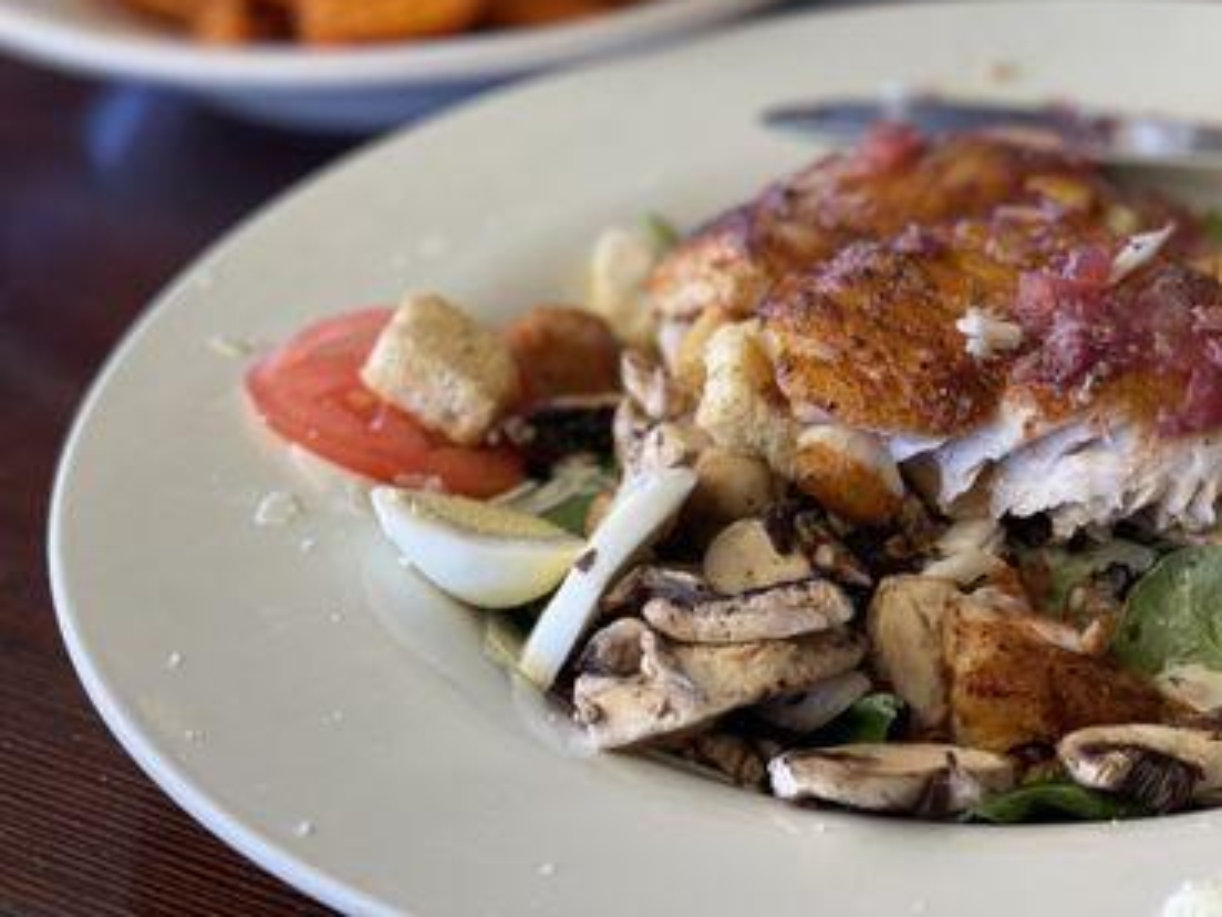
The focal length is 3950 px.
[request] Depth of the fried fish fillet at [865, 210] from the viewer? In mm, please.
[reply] 711 millimetres
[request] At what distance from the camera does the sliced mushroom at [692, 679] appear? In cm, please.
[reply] 61.1 centimetres
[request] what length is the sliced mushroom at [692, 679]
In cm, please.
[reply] 4.6 centimetres
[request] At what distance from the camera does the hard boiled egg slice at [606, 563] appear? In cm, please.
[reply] 63.3 centimetres
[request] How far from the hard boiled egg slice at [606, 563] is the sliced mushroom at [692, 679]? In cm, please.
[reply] 3.1 centimetres
